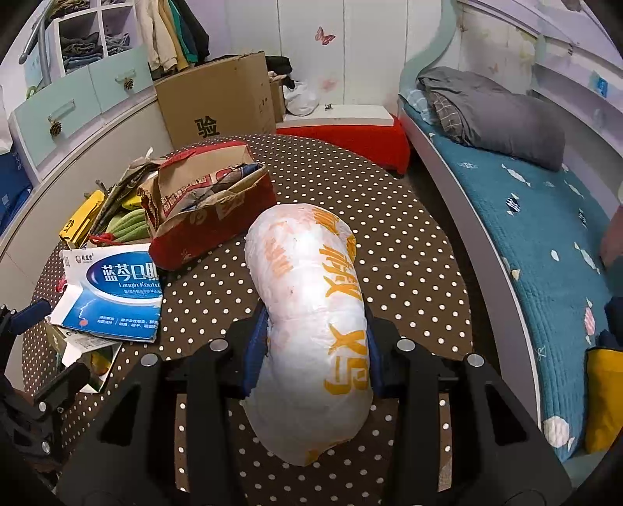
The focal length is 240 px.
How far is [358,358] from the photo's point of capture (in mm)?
78

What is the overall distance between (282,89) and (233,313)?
1.376m

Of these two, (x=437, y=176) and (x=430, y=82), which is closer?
(x=437, y=176)

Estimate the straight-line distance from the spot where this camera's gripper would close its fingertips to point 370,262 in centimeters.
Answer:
6.9

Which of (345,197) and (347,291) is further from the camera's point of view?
(345,197)

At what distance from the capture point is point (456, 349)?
0.411 feet

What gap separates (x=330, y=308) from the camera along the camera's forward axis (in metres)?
0.084

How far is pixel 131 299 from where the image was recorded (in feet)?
0.504

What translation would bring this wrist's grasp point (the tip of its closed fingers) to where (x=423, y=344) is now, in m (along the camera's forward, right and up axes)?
(0.002, 0.069, -0.030)

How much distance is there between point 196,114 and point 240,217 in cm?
93.2

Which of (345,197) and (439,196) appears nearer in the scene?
(345,197)

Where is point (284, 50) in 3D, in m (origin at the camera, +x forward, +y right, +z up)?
(1.153, -0.177, 1.195)

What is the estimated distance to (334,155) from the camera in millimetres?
295

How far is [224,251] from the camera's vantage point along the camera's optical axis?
19.8 cm

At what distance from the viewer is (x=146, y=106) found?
0.728 m

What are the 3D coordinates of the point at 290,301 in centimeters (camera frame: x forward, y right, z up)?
(8.7, -0.8, -2.3)

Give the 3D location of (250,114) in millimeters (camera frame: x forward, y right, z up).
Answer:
(868, -255, 515)

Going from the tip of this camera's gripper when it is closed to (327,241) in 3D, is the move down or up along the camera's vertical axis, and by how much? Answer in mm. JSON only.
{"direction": "up", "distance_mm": 36}

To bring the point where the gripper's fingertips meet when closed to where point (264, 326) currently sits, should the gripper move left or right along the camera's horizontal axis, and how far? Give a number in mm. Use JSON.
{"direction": "left", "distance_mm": 21}

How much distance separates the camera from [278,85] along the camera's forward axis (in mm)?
1121

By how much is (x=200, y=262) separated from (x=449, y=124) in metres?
1.129

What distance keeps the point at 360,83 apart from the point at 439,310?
1.598m

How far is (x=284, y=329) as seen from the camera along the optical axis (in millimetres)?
83

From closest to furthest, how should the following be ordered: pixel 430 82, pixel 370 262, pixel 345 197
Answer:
pixel 370 262 → pixel 345 197 → pixel 430 82

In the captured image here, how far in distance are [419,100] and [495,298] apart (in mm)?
1203

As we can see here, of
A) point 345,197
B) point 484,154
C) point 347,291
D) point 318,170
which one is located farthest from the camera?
point 484,154

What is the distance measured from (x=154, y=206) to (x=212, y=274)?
7.2 centimetres
